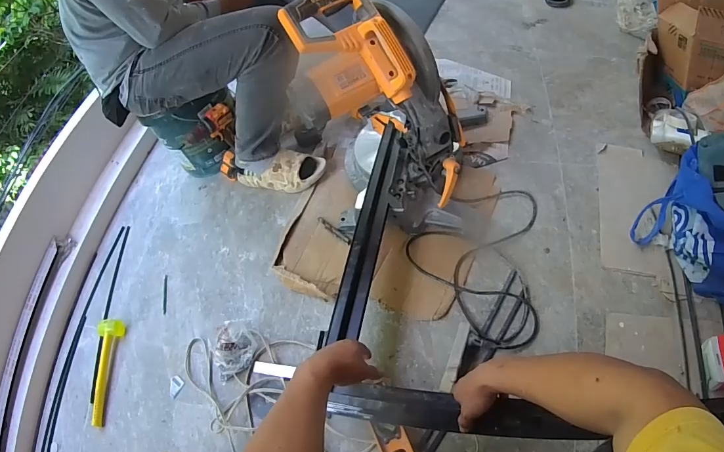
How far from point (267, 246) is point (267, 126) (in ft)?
1.00

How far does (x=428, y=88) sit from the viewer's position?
0.72 metres

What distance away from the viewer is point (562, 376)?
0.36m

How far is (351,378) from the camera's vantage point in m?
0.53

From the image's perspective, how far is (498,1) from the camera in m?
1.51

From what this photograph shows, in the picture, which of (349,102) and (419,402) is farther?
(349,102)

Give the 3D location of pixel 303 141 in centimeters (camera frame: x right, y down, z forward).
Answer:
(-17.6, -25.5, 118.9)

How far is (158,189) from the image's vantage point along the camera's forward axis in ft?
4.15

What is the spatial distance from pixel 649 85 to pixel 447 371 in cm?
103.3

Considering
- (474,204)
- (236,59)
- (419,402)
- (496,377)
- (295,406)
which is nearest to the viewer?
(295,406)

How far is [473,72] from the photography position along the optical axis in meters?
1.21

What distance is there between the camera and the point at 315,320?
2.801 ft

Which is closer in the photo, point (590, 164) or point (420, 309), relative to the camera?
point (420, 309)

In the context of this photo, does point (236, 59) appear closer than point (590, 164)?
Yes

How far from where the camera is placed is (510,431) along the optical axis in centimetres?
52.9

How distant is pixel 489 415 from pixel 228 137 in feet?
3.17

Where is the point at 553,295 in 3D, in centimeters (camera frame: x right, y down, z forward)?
(38.9, 13.8, 74.5)

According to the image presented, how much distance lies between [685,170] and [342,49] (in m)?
0.72

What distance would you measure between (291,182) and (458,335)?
591 millimetres

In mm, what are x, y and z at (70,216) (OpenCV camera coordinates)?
(-1068, -55, 1190)

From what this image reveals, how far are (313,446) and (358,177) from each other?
706mm

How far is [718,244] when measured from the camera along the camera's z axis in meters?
0.56

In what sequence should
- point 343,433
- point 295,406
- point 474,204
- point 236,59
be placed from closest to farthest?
point 295,406
point 343,433
point 236,59
point 474,204
